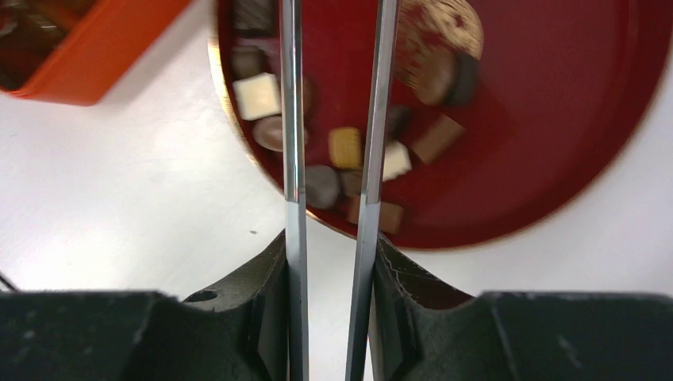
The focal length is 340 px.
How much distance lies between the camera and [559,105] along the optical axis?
0.810ft

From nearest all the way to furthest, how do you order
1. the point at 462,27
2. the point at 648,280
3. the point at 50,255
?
the point at 462,27, the point at 648,280, the point at 50,255

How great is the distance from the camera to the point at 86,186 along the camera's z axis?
0.913 feet

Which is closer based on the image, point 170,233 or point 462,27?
point 462,27

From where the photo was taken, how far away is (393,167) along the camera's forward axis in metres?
0.237

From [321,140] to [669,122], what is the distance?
25.4 centimetres

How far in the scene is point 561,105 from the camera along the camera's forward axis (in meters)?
0.247

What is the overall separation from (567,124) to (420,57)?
0.118 meters

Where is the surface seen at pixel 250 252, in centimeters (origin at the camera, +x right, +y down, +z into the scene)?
(-6.9, 4.9, 28.0)

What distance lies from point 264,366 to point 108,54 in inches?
9.96

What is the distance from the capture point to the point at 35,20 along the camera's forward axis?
0.222 meters

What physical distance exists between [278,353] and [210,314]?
1.65 inches

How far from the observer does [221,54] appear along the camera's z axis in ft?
0.769

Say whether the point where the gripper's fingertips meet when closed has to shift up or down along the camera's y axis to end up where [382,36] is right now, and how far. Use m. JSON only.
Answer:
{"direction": "up", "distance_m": 0.059}

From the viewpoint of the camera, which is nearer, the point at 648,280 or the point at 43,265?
the point at 648,280

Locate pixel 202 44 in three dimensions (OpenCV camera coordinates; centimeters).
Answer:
(-9.9, -11.1, 25.7)

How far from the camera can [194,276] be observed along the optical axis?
11.26 inches

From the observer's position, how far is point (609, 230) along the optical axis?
26.3cm

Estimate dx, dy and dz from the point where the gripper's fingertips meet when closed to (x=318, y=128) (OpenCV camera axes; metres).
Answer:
(-0.010, -0.064, 0.104)

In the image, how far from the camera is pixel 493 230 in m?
0.248

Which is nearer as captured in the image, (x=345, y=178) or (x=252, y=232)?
(x=345, y=178)

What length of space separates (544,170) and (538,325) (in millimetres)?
262

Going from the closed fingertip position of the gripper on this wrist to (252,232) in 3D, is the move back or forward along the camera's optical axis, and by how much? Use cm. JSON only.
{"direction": "forward", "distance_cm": 12.8}

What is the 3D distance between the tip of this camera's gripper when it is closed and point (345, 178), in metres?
0.101

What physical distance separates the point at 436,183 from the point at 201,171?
18.3 cm

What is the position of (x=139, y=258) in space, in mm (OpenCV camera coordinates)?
(-164, 56, 286)

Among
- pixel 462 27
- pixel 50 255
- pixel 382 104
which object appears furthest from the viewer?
pixel 50 255
